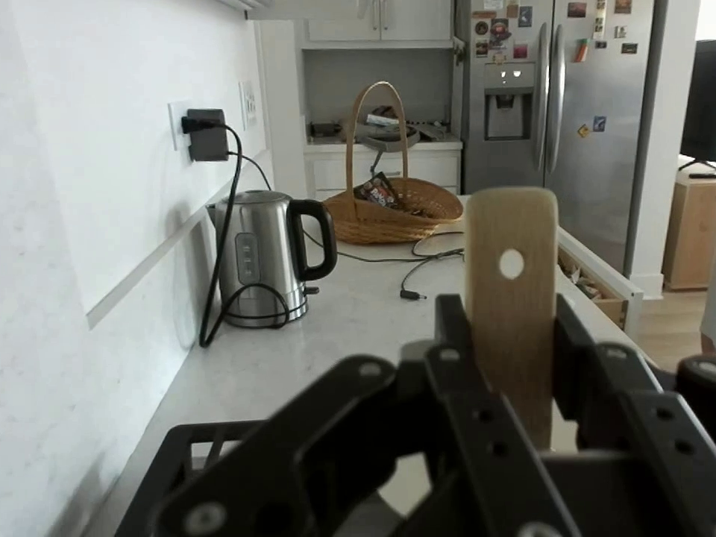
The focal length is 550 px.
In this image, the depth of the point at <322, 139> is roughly 2.89 m.
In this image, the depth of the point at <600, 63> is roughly 2.56 m.
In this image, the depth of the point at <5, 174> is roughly 0.40 m.
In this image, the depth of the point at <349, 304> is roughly 0.91 m.
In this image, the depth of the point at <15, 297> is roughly 0.40 m.
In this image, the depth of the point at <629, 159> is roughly 2.74 m.
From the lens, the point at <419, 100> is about 3.11 m away.
